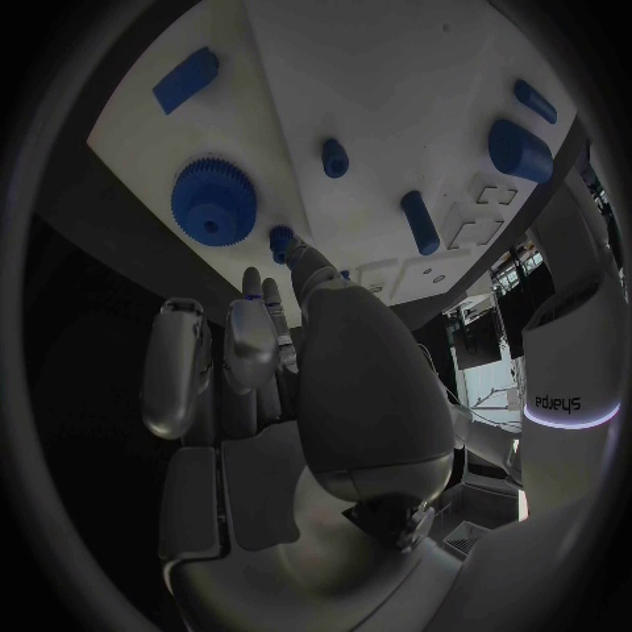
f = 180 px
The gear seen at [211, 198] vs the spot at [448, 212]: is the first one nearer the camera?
yes
